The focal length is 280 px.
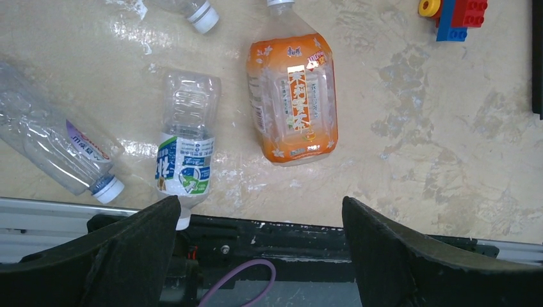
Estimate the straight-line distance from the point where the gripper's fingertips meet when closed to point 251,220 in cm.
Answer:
29.7

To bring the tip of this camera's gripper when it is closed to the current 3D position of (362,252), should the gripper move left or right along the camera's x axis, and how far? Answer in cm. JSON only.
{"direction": "right", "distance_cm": 4.4}

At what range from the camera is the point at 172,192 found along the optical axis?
31.5 cm

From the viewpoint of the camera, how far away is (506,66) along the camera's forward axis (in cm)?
47.2

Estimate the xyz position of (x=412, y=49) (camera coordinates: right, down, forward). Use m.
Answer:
(0.207, -0.161, 0.413)

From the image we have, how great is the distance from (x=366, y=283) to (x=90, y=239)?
0.101 metres

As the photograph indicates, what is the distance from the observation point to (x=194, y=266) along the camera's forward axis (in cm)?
30.3

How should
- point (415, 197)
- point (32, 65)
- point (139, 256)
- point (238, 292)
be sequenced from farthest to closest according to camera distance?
point (415, 197)
point (238, 292)
point (32, 65)
point (139, 256)

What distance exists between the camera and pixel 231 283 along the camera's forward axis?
453 millimetres

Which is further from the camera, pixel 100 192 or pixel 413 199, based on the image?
pixel 413 199

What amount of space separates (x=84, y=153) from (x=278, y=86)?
22.5 centimetres

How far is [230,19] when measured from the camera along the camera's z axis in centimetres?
33.5

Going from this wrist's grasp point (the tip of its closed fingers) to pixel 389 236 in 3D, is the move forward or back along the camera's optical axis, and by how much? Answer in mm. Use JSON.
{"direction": "back", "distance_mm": 59}

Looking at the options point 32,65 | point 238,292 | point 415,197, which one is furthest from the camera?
point 415,197

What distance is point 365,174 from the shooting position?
464 mm

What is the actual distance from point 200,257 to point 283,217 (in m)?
0.141

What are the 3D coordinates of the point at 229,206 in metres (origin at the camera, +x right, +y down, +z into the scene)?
(-0.070, 0.077, 0.416)

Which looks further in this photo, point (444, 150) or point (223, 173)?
point (444, 150)

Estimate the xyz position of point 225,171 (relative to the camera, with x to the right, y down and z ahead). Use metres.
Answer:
(-0.072, 0.022, 0.396)

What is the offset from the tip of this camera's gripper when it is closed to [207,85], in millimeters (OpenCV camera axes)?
(-65, -100, 146)

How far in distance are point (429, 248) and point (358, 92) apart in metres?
0.364

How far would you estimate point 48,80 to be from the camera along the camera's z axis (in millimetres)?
305

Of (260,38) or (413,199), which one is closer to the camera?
(260,38)

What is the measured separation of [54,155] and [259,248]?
30.4 centimetres

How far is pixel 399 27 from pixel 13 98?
496 mm

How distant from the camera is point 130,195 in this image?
37.0cm

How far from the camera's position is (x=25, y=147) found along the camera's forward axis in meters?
0.280
